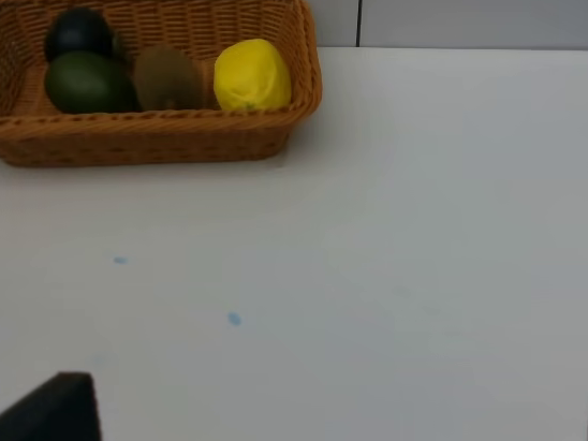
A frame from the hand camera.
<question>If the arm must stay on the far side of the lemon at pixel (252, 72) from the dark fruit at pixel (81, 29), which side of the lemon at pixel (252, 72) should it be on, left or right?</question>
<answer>right</answer>
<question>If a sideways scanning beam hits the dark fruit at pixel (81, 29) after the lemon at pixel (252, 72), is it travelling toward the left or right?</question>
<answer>left</answer>
